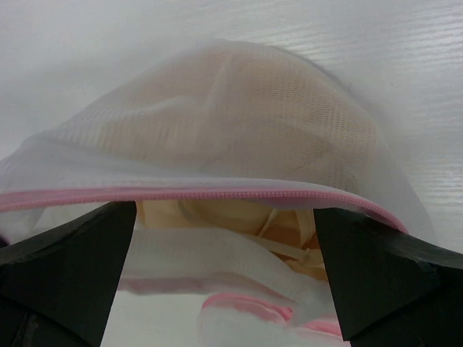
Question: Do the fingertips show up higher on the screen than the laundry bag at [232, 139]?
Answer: no

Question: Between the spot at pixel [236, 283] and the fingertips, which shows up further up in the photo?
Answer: the fingertips

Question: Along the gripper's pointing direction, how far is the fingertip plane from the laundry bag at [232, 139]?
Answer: 5.2 cm

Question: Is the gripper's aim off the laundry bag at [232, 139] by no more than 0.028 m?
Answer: yes

